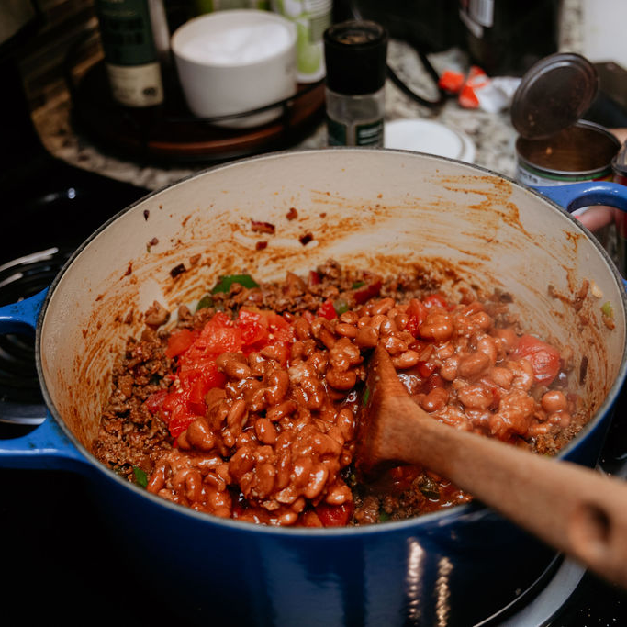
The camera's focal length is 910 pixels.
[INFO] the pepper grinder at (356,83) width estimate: 4.5 cm
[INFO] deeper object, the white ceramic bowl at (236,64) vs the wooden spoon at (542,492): The white ceramic bowl
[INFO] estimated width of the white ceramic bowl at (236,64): 10.1 cm
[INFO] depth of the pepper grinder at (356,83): 70.2 cm
